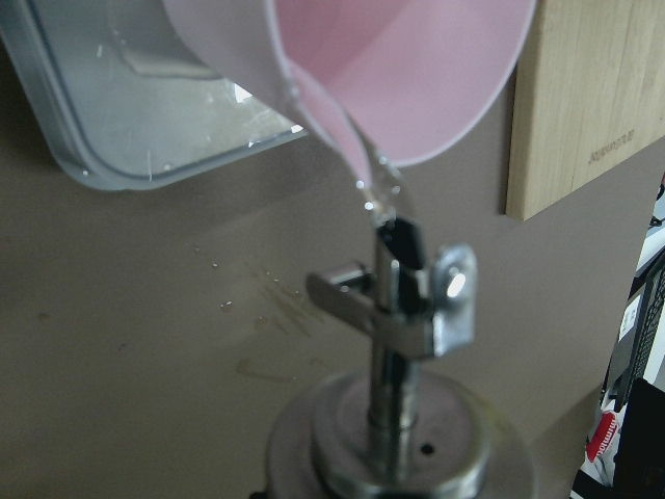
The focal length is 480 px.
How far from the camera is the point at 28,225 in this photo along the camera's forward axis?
18.3cm

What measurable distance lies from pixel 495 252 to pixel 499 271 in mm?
25

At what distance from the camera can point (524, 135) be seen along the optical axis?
33.7 centimetres

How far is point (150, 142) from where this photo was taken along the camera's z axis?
16.1cm

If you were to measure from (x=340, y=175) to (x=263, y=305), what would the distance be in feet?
0.276

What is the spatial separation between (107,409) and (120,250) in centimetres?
8.4

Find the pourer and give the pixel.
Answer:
(400,303)

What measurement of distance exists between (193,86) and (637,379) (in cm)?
86.8

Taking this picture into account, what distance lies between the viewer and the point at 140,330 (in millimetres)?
229

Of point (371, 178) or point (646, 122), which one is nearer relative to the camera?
point (371, 178)

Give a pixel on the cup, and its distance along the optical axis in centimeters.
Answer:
(416,74), 13.8 centimeters

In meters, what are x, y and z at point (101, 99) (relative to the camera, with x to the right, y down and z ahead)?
(-0.071, -0.046, 0.147)

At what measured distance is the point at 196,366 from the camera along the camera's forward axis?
257 mm

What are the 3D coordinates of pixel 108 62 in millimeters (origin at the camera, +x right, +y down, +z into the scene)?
(-68, -56, 144)

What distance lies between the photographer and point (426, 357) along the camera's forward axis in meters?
0.122

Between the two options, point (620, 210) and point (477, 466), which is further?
point (620, 210)

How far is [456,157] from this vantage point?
1.048ft

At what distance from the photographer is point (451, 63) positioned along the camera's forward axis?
0.434 ft

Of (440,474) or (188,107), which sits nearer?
(440,474)
